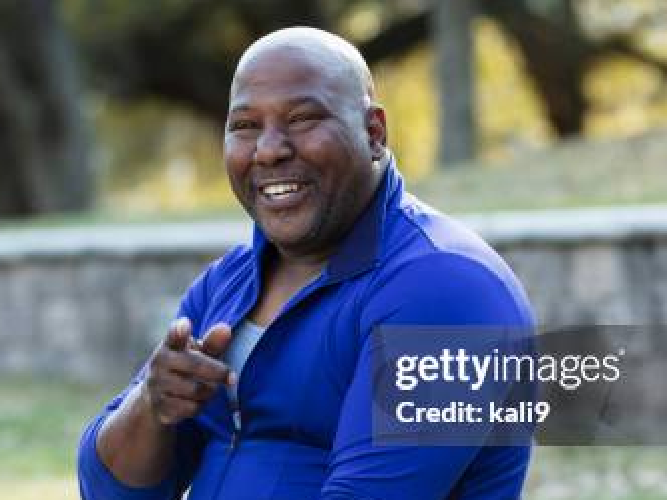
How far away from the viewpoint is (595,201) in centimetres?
1049

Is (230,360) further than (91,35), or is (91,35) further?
(91,35)

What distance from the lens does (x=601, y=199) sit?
34.8 feet

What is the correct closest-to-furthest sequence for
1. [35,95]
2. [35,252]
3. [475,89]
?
[35,252]
[475,89]
[35,95]

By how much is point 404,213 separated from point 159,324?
8.01m

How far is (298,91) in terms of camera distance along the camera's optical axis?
2891 mm

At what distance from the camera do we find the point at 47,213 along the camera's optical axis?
2057cm

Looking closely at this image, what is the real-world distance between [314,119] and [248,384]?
0.45m

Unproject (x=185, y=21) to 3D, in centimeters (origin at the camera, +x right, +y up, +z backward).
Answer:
(-193, 299, -2286)

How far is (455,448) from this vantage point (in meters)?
2.73

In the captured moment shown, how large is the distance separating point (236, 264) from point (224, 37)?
69.7 feet

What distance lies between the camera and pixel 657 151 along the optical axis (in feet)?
40.4

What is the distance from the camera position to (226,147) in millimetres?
3004

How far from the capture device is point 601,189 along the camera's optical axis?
11460mm

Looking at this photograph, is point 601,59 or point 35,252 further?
point 601,59

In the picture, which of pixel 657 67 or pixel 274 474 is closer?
pixel 274 474

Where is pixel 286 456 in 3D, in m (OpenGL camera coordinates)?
(-0.08, -0.34, -2.90)

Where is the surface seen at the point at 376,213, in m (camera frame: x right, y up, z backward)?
(0.07, 0.06, -2.95)

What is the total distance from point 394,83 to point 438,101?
12755 mm

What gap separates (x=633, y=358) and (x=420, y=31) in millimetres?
16810

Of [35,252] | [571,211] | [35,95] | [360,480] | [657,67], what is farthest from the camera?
[657,67]

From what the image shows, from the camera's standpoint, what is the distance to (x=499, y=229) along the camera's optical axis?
891 centimetres

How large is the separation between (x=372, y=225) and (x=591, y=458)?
553 cm
